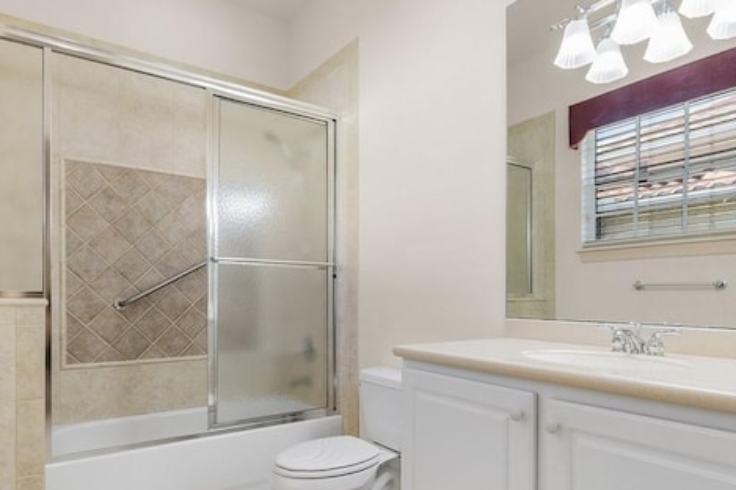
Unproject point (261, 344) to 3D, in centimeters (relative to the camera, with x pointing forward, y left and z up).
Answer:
(239, 55, -52)

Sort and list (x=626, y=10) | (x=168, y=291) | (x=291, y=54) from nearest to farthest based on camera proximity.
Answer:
1. (x=626, y=10)
2. (x=168, y=291)
3. (x=291, y=54)

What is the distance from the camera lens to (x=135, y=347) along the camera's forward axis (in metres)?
2.65

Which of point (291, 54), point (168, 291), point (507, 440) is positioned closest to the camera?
point (507, 440)

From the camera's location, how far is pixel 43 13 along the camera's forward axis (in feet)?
8.36

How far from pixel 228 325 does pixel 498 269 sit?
132cm

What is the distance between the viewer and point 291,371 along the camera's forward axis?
2488 mm

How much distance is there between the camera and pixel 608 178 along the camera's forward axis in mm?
1559

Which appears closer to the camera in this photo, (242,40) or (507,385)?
(507,385)

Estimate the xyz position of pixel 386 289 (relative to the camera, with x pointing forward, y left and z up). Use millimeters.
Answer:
(2350, -95, -231)

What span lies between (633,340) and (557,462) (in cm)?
48

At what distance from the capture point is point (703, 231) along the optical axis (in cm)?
129

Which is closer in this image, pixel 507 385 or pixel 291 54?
pixel 507 385

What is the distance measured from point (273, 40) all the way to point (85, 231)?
179 centimetres

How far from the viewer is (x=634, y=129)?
4.91ft

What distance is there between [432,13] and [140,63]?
1.34 meters

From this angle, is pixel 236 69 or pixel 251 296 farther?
pixel 236 69

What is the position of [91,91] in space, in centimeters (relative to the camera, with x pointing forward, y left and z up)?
(261, 151, 83)

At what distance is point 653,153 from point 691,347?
0.59 meters

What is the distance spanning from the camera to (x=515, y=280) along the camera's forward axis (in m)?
1.72

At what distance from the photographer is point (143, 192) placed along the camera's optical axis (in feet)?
9.04

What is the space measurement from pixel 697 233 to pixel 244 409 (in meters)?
2.03

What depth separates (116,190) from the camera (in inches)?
105
